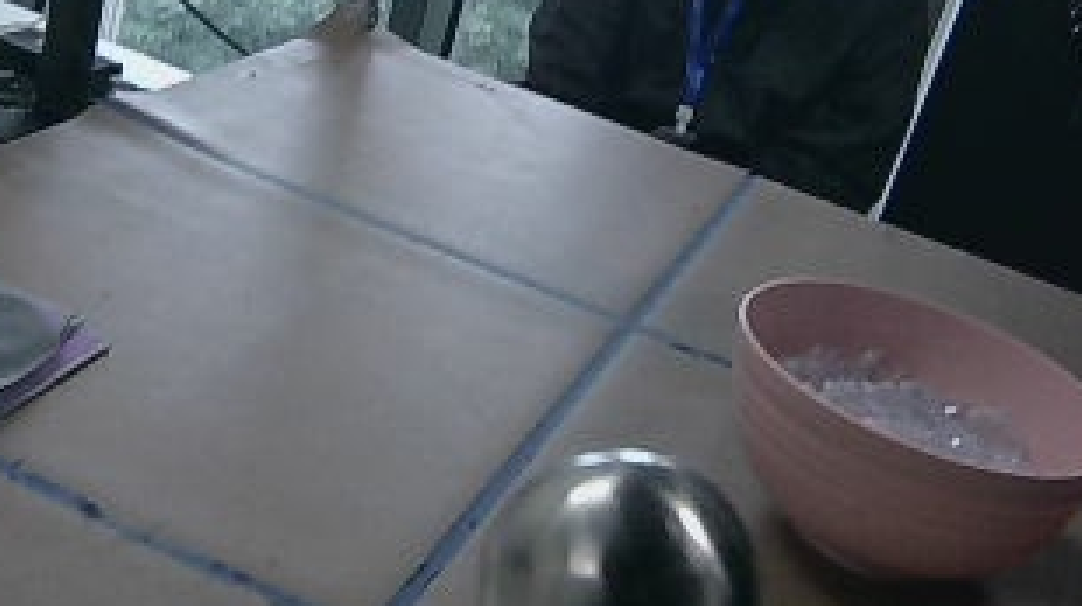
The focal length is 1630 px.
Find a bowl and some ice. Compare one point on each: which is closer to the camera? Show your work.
Bowl: at (908, 453), depth ≈ 75.0 cm
Ice: at (852, 369), depth ≈ 92.5 cm
Depths: 75.0 < 92.5
Closer to the camera: bowl
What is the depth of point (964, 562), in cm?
77.2
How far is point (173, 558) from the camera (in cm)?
70.2
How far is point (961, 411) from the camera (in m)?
0.909
